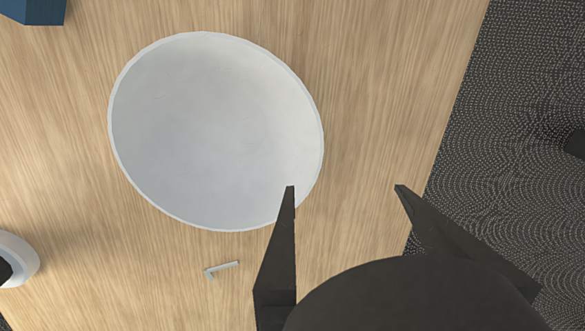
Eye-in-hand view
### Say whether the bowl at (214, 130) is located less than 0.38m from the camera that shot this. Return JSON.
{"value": true}

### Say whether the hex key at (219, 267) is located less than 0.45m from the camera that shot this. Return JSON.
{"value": true}

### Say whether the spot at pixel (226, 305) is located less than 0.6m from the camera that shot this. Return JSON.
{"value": true}

